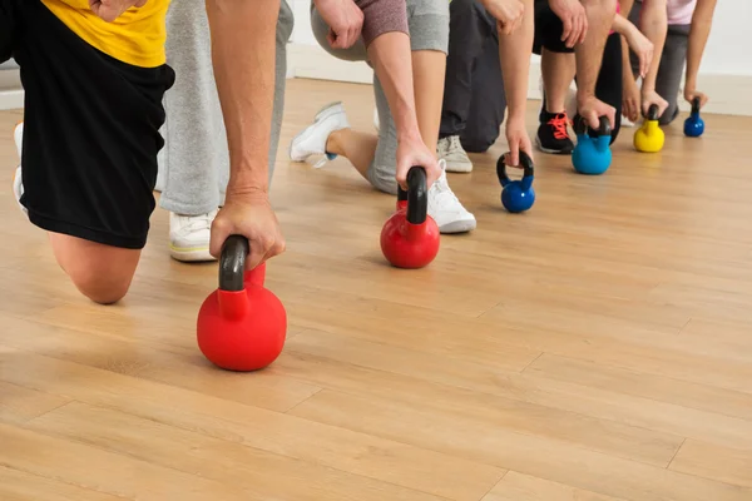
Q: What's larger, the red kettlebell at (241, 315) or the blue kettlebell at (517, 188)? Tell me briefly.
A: The red kettlebell is the bigger object.
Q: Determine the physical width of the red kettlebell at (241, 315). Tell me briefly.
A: Something like 0.5 ft.
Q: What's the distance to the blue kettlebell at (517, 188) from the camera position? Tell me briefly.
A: The blue kettlebell at (517, 188) sits about 13.4 ft away.
